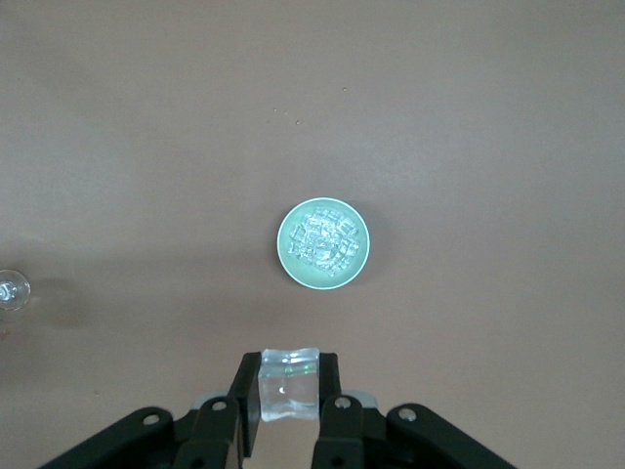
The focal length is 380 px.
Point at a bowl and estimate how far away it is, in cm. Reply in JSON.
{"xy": [289, 265], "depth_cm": 57.0}
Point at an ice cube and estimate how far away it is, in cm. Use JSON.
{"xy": [289, 384], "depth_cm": 14.5}
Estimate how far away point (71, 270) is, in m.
0.614
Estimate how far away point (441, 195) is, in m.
0.588
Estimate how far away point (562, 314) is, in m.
0.602
